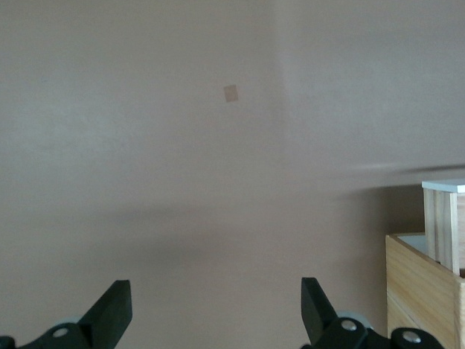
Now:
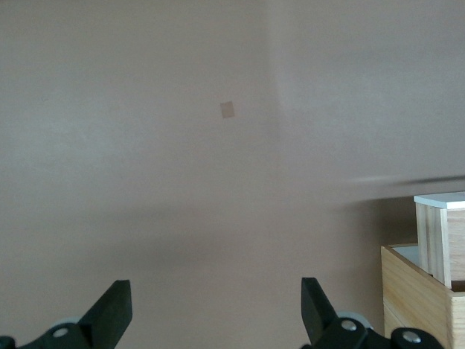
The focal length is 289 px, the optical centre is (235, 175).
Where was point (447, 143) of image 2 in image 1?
[456, 130]
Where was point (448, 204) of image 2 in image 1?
[458, 187]
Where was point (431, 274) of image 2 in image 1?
[438, 262]
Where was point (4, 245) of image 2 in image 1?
[1, 229]
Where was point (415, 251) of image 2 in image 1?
[421, 240]
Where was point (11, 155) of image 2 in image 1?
[9, 137]
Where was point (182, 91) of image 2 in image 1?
[185, 74]
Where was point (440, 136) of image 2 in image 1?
[448, 123]
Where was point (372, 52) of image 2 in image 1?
[380, 35]
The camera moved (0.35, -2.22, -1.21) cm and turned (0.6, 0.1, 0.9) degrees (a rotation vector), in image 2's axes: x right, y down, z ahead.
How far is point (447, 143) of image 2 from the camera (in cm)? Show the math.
Same point in image 1: (456, 130)
Lens distortion: small
Corrected for the turn = (456, 130) rotated by (-0.6, -0.1, -0.9) degrees = (454, 130)
Parallax in y = 130 - 143 = -13 px
Pixels from centre = 130 - 175 = -45 px
Depth = (focal length · move down - pixels from centre · move ahead) / parallax = (289 · (-2.22) - (-45) · (-1.21)) / (-13) = (-641.58 - 54.45) / (-13) = -696.03 / (-13) = 53.5 cm
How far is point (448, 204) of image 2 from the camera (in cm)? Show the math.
Same point in image 1: (458, 187)
Lens distortion: small
Corrected for the turn = (458, 187) rotated by (-0.6, -0.1, -0.9) degrees = (457, 187)
Parallax in y = 187 - 204 = -17 px
Pixels from centre = 187 - 175 = 12 px
Depth = (focal length · move down - pixels from centre · move ahead) / parallax = (289 · (-2.22) - 12 · (-1.21)) / (-17) = (-641.58 - (-14.52)) / (-17) = -627.06 / (-17) = 36.9 cm
